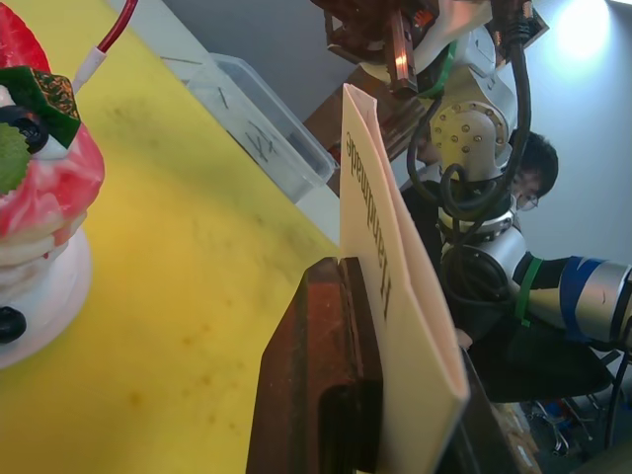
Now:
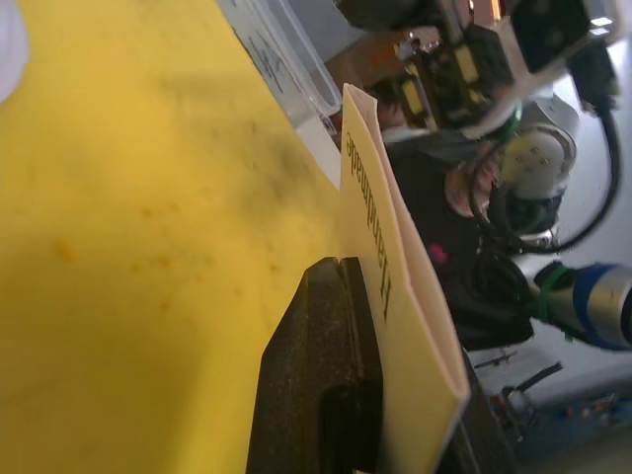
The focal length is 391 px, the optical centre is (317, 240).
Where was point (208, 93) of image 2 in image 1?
[216, 206]
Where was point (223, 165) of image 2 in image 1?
[238, 270]
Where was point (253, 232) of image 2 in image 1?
[271, 324]
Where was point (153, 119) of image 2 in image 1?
[178, 255]
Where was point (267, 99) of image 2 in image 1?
[266, 185]
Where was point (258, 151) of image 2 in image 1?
[265, 243]
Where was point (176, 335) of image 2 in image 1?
[224, 438]
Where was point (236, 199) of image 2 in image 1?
[253, 299]
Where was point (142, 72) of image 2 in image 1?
[163, 214]
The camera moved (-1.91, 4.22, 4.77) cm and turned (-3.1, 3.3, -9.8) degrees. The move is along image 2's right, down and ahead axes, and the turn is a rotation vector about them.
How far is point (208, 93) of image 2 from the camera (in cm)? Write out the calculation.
Same point in image 1: (216, 206)
Lens distortion: small
With the camera's turn undone = (216, 206) rotated by (3.1, -3.3, 9.8) degrees = (200, 165)
Shift in y = 165 - 93 = 72 px
Pixels from centre = 165 - 240 = -75 px
Depth = (focal length * move down - pixels from centre * move ahead) / shift = (391 * 4.22 - (-75) * 4.77) / 72 = (1650.02 - (-357.75)) / 72 = 2007.77 / 72 = 27.9 cm
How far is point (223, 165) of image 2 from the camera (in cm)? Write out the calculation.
Same point in image 1: (238, 270)
Lens distortion: small
With the camera's turn undone = (238, 270) rotated by (3.1, -3.3, 9.8) degrees = (212, 233)
Shift in y = 233 - 165 = 68 px
Pixels from centre = 233 - 240 = -7 px
Depth = (focal length * move down - pixels from centre * move ahead) / shift = (391 * 4.22 - (-7) * 4.77) / 68 = (1650.02 - (-33.39)) / 68 = 1683.41 / 68 = 24.8 cm
